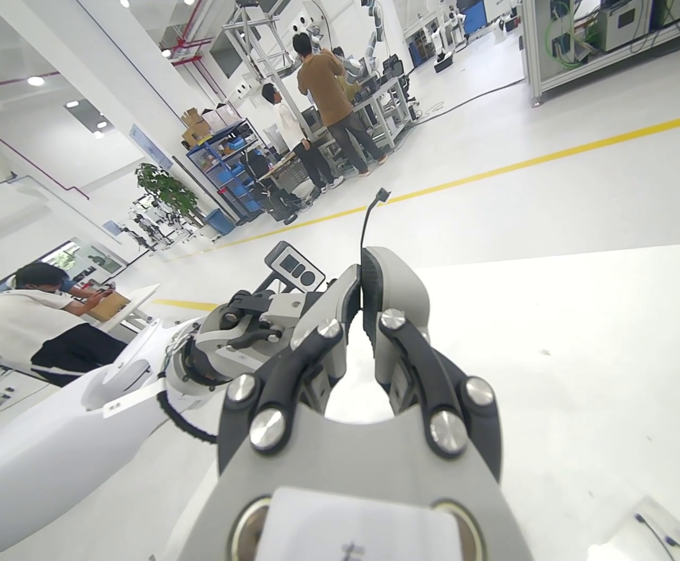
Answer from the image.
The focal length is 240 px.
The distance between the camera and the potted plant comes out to 14.2 feet.
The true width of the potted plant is 1.8 feet.
